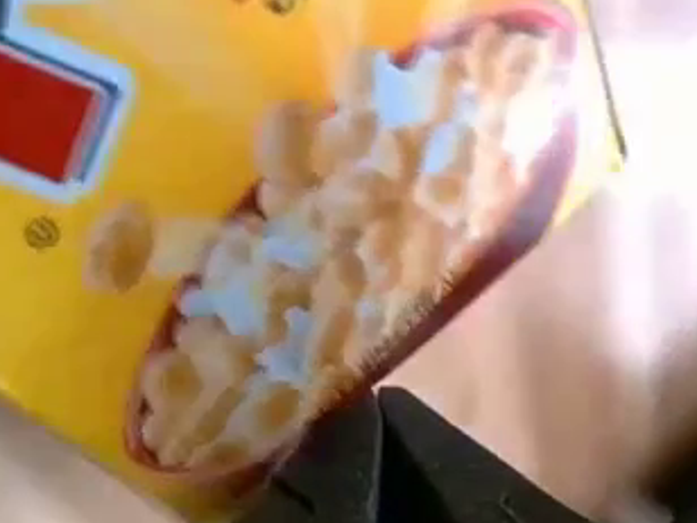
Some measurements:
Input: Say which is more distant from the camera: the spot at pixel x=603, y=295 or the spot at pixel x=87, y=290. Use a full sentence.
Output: Ranking the spot at pixel x=603, y=295 and the spot at pixel x=87, y=290 by depth, the farther comes out as the spot at pixel x=603, y=295.
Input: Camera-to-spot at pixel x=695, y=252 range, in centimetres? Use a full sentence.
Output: Seen from the camera, the spot at pixel x=695, y=252 lies at a depth of 20.5 cm.
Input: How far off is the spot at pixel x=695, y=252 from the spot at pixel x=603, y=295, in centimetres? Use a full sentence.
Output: Between the spot at pixel x=603, y=295 and the spot at pixel x=695, y=252, the distance is 3.9 cm.
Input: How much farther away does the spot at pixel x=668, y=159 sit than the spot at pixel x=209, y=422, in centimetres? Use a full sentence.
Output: The depth offset of the spot at pixel x=668, y=159 relative to the spot at pixel x=209, y=422 is 9.7 cm.
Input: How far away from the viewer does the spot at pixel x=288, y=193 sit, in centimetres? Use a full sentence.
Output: In this image, the depth of the spot at pixel x=288, y=193 is roughly 7.9 cm.
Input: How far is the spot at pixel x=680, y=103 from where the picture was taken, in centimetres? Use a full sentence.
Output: The image puts the spot at pixel x=680, y=103 at a depth of 17.5 cm.
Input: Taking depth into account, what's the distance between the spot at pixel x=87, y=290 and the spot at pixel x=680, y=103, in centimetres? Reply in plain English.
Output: Straight-line distance, the spot at pixel x=87, y=290 to the spot at pixel x=680, y=103: 15.0 cm.
